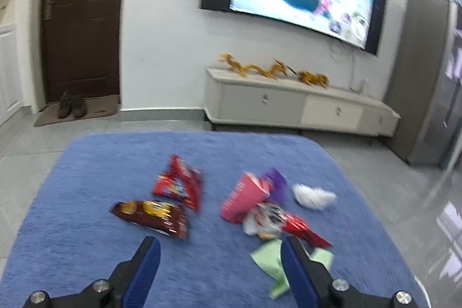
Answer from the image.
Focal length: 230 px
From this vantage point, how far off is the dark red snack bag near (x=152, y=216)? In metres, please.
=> about 0.268 metres
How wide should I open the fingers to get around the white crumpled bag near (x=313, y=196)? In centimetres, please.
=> about 3.6 centimetres
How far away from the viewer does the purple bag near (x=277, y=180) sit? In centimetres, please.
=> about 29.2 centimetres
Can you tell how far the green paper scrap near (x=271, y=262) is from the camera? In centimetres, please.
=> about 25.9 centimetres
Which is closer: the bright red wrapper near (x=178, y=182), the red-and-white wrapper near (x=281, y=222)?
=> the red-and-white wrapper
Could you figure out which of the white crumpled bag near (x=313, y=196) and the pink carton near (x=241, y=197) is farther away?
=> the white crumpled bag
